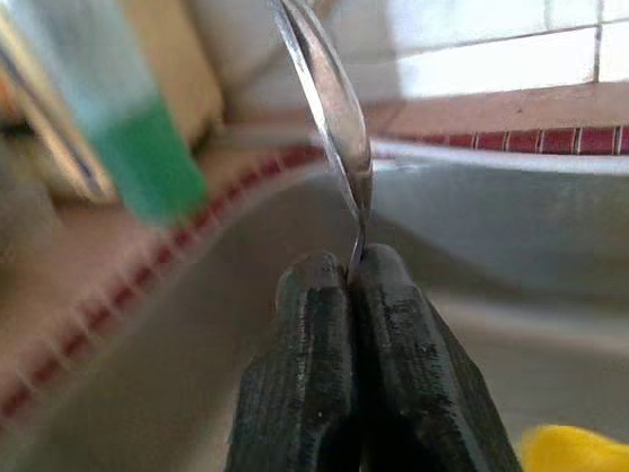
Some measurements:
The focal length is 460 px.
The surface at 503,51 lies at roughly 313 millimeters from the camera.
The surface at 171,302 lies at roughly 296 millimeters from the camera.
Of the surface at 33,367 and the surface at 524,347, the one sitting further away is the surface at 524,347.
